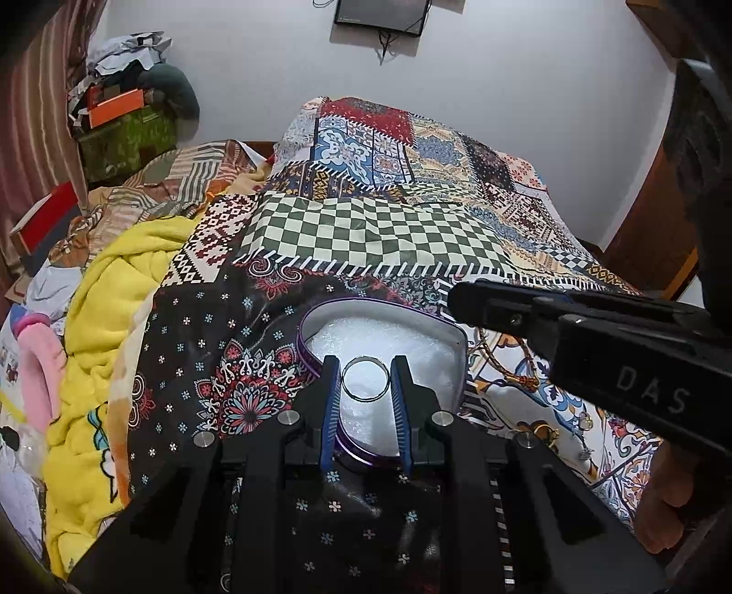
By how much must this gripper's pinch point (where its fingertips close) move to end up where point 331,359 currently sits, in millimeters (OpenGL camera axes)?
(-15, 7, 14)

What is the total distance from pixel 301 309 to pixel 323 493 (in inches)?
4.89

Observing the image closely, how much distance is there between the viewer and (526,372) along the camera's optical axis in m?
0.193

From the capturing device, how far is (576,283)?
257 millimetres

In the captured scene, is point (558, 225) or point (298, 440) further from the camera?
point (558, 225)

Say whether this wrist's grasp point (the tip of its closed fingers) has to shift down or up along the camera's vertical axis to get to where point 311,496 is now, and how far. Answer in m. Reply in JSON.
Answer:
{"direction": "down", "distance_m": 0.067}

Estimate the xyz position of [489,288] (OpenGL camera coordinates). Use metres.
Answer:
(0.051, 0.003, -0.109)

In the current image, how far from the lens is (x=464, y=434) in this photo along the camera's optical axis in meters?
0.070

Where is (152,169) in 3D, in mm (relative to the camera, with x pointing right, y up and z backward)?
(-728, 426, -677)

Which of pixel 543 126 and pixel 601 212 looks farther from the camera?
pixel 601 212

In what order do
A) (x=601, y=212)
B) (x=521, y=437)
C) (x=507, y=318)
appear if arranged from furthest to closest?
(x=601, y=212)
(x=507, y=318)
(x=521, y=437)

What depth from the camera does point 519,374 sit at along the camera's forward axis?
189 mm

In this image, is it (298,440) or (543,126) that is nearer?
(298,440)

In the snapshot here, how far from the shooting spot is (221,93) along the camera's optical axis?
1043mm

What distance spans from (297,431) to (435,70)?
5.002ft

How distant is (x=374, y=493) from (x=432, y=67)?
1.539 m

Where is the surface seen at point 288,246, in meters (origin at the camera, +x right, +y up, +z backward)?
(-0.066, 0.040, -0.228)

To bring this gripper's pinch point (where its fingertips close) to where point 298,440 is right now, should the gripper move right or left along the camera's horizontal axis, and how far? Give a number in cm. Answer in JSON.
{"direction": "left", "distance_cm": 2.0}

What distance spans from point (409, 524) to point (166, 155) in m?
1.143

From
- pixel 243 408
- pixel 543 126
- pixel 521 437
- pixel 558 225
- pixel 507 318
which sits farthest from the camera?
pixel 543 126

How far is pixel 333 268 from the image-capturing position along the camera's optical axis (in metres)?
0.228

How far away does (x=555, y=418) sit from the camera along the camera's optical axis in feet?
0.541

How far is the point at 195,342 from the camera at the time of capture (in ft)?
0.562

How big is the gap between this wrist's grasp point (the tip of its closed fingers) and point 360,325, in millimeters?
46

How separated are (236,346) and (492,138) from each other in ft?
5.347

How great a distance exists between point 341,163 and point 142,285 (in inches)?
14.48

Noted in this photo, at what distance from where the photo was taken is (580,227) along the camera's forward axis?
1681mm
